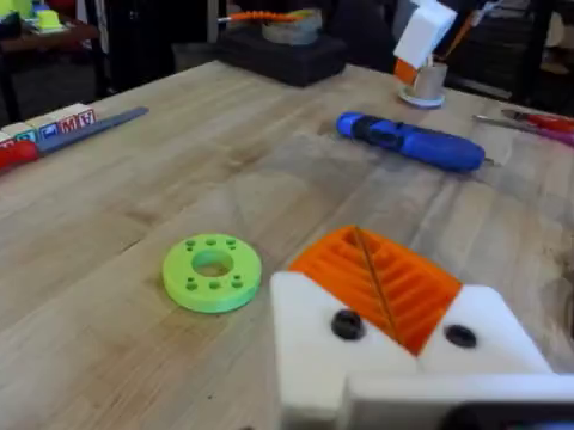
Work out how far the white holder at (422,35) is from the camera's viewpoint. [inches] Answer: 18.4
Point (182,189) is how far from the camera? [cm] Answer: 51.1
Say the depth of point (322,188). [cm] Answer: 54.7
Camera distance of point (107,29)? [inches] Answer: 101.6
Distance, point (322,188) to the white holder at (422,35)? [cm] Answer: 19.8
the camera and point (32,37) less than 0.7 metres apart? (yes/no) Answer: no
